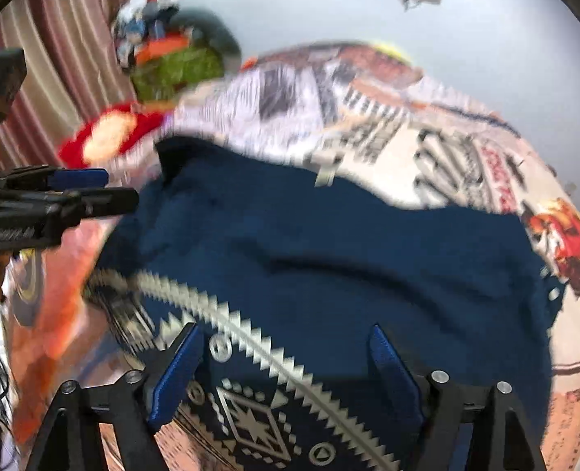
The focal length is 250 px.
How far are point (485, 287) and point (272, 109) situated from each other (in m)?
0.407

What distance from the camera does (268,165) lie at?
0.762ft

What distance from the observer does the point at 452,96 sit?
14.82 inches

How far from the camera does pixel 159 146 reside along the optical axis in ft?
0.746

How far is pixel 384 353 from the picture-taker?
0.087 meters

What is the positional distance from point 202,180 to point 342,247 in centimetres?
15.7

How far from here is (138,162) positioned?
34.4cm

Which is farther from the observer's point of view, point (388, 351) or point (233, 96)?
point (233, 96)

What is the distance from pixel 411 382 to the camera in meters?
0.064

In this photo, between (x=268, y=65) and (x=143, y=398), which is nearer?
(x=143, y=398)

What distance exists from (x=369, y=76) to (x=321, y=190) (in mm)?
364

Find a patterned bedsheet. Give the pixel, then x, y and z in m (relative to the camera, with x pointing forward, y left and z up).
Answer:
(405, 144), at (0.245, -0.127, 0.103)

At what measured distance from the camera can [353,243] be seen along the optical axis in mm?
170

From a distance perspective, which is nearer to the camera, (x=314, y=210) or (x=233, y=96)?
(x=314, y=210)

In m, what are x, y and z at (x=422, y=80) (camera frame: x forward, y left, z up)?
(0.401, -0.278, 0.335)

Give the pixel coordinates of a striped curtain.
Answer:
(58,63)

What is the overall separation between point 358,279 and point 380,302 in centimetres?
2.1

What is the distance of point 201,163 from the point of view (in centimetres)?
24.1

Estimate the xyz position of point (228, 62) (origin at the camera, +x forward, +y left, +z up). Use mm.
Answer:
(1326, 391, 1147)
